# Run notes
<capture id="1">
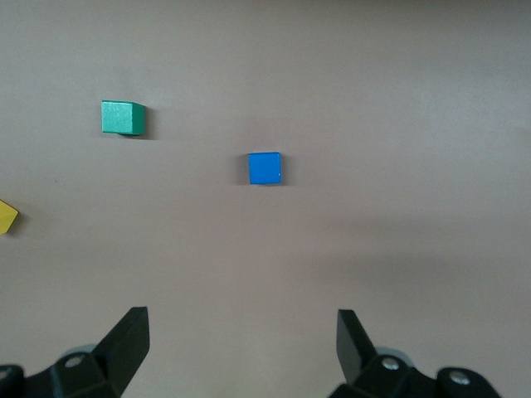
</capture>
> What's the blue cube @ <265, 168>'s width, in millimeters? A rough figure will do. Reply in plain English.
Best guess: 52 millimeters.
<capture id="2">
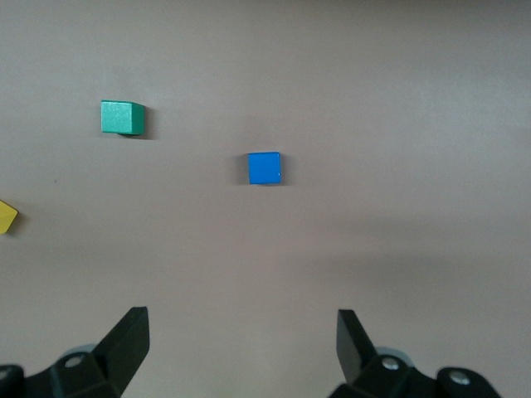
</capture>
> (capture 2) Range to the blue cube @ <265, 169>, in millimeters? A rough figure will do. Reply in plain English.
Approximately 513 millimeters.
